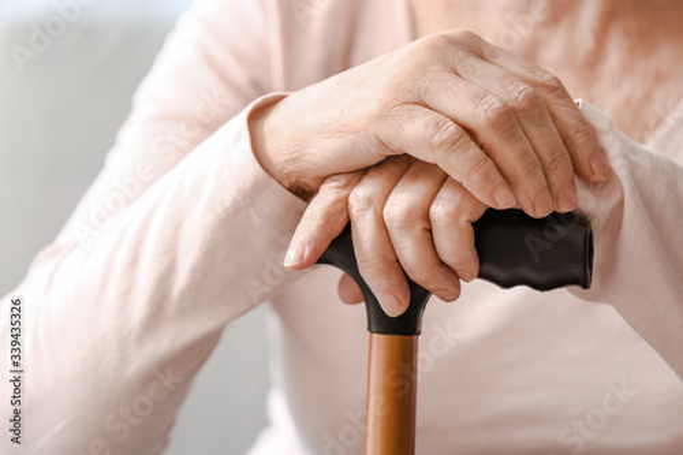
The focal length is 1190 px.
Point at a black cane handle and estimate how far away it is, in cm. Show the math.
Position in the image: (497, 261)
Opposite edges: (317, 261), (590, 239)
Apparent span = sqrt((590 - 317)**2 + (261 - 239)**2) = 274 px
Actual span ~ 12.0 cm
Depth = focal length * actual span / apparent span = 1190 * 12.0 / 274 = 52.1 cm
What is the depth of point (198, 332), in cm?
61.6
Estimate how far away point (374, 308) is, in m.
0.548
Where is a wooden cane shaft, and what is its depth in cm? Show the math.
Position in the image: (391, 395)
Opposite edges: (389, 454), (394, 335)
Apparent span = sqrt((394 - 389)**2 + (454 - 335)**2) = 119 px
Actual span ~ 5.4 cm
Depth = focal length * actual span / apparent span = 1190 * 5.4 / 119 = 54.0 cm
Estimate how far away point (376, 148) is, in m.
0.556
